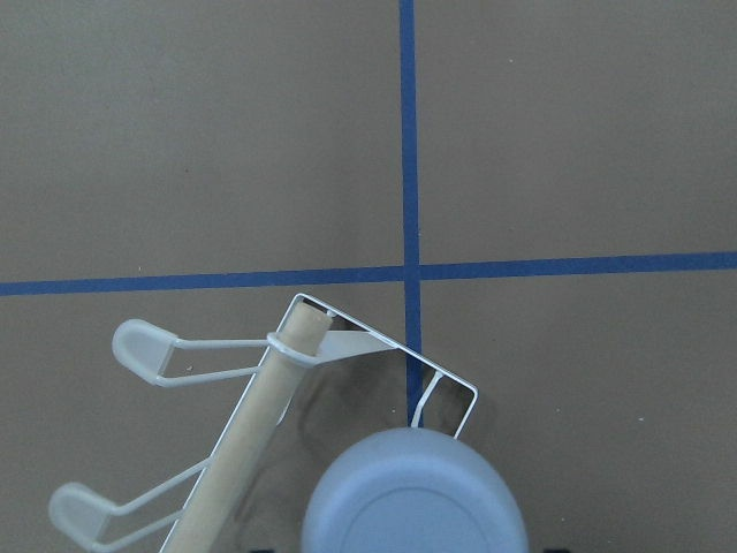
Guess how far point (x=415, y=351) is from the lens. 13.4in
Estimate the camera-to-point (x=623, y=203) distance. 12.7in
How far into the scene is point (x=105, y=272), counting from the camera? 15.7in
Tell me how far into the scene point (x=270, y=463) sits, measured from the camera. 14.0in
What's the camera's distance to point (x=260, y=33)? 15.3in
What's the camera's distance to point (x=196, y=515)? 7.0in
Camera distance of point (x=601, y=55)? 13.1in
